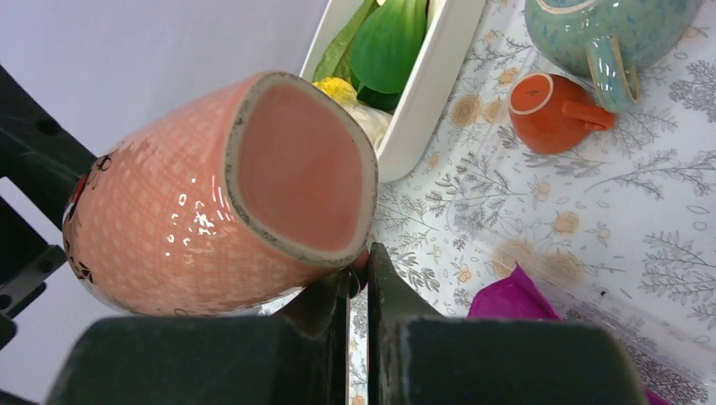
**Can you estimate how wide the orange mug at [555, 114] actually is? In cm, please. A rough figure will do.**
7 cm

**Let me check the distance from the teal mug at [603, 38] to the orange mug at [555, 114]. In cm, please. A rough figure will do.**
6 cm

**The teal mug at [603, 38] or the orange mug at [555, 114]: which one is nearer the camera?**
The teal mug

